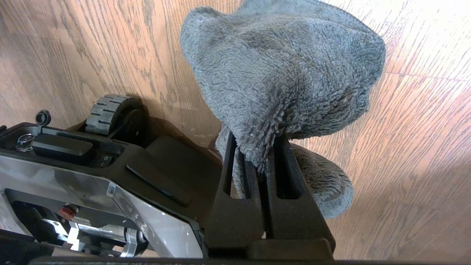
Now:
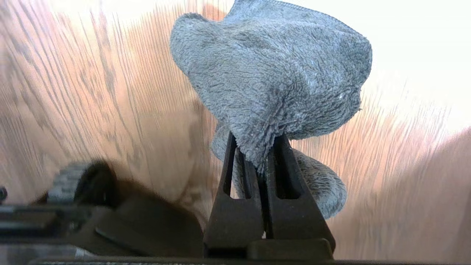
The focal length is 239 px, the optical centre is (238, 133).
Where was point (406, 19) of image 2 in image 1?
out of view
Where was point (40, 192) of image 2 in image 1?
[80, 118]
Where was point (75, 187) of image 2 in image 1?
[110, 120]
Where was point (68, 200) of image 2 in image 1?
[103, 130]
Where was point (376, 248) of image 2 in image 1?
[398, 226]
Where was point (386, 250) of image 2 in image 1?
[408, 229]
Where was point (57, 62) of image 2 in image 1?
out of view
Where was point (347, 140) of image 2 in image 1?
[400, 114]
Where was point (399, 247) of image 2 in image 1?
[424, 230]
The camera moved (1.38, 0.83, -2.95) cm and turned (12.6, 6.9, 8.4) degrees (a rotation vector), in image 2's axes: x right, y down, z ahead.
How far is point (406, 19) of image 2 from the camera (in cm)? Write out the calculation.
In image 1: out of view, so can't triangulate
Depth ~ 37.7 cm
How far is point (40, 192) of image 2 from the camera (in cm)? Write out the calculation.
In image 1: (80, 118)
Lens distortion: small
With the camera's turn undone = (80, 118) rotated by (-12.6, -6.9, -8.4) degrees = (34, 200)
Parallax in y = 200 - 192 = 8 px, too small to triangulate
Depth ~ 58.8 cm
